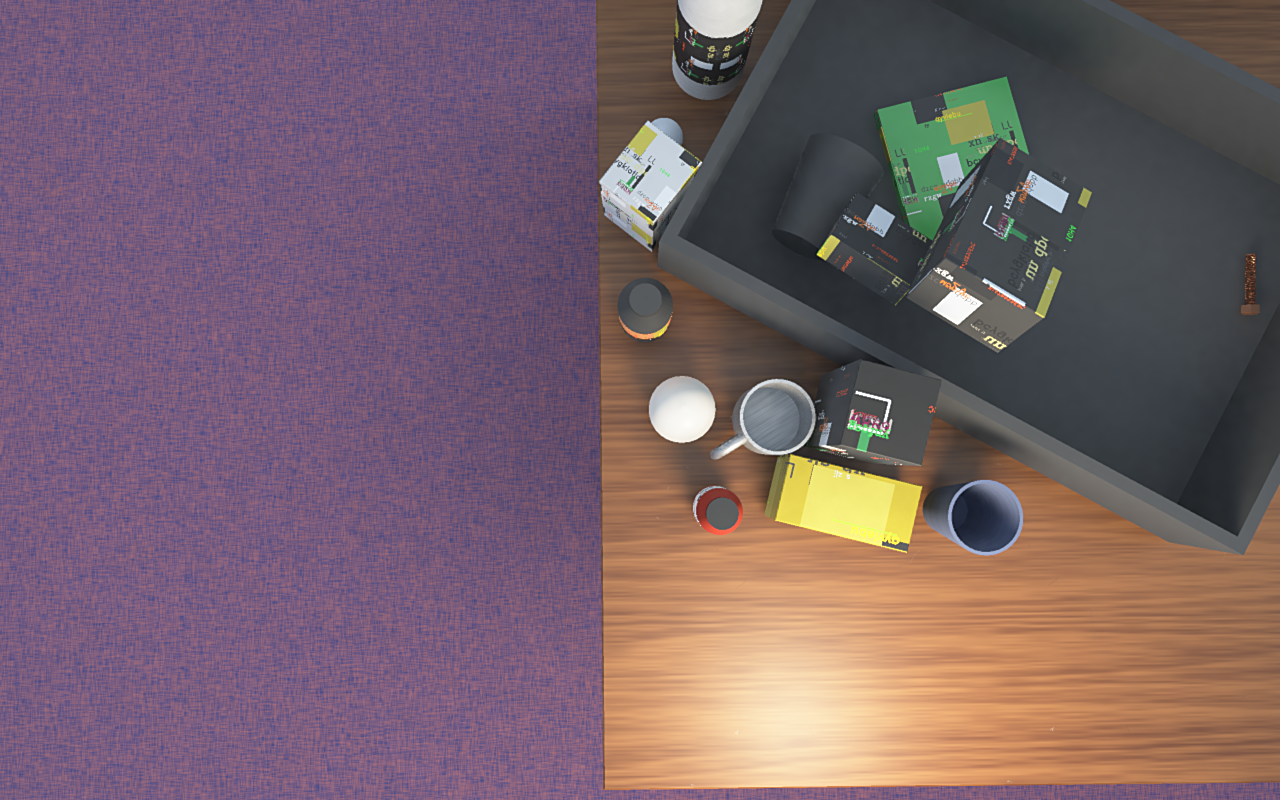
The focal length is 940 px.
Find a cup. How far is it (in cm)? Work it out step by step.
Pixel: (975, 515)
Edge pixels: (924, 517), (1022, 517)
Apparent span = 1022 - 924 = 98 px
Physical span ~ 9.3 cm
Distance = focal length * physical span / apparent span = 940 * 9.3 / 98 = 89.2 cm
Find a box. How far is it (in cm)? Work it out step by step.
Pixel: (1000, 247)
Edge pixels: (963, 331), (1043, 163)
Apparent span = sqrt((1043 - 963)**2 + (331 - 163)**2) = 186 px
Physical span ~ 17.1 cm
Distance = focal length * physical span / apparent span = 940 * 17.1 / 186 = 86.4 cm
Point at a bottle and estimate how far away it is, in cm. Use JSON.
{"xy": [717, 510], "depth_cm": 86.5}
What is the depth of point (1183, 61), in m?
0.882
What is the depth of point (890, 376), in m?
0.800
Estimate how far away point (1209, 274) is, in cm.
97.8
